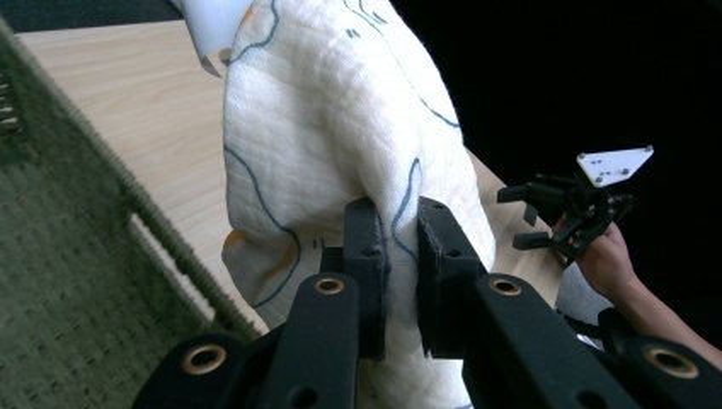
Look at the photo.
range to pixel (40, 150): 281mm.
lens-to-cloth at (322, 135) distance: 105mm.
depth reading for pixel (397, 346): 93mm.
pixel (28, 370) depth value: 217mm.
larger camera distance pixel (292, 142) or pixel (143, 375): Pixel (143, 375).
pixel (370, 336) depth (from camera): 81mm.
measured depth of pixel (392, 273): 92mm.
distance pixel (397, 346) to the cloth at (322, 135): 60mm.
